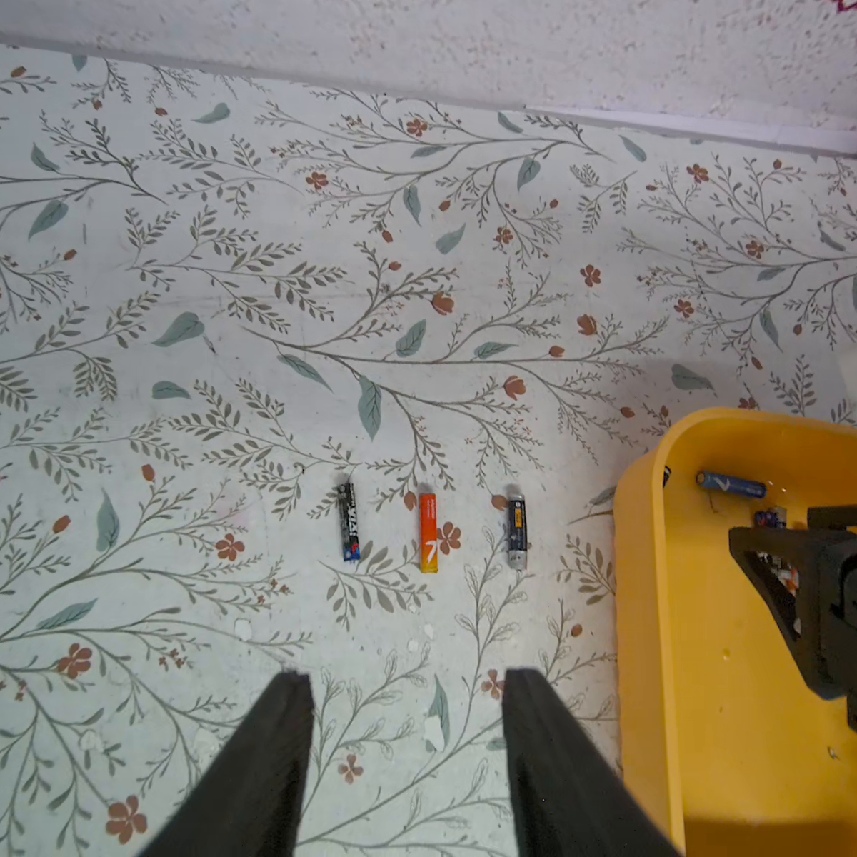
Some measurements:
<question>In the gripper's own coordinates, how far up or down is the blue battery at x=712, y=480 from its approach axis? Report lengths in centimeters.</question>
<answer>8.0 cm down</answer>
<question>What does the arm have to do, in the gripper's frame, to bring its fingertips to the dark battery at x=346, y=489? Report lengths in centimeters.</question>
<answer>4.3 cm to the left, 6.9 cm down, 16.9 cm forward</answer>
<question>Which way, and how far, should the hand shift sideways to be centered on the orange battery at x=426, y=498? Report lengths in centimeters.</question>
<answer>0.3 cm to the right</answer>
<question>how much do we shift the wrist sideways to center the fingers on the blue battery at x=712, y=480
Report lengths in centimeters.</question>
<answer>18.6 cm to the right</answer>
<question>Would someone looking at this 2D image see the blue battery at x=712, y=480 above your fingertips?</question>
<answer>yes</answer>
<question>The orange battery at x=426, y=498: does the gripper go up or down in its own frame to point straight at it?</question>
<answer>down</answer>
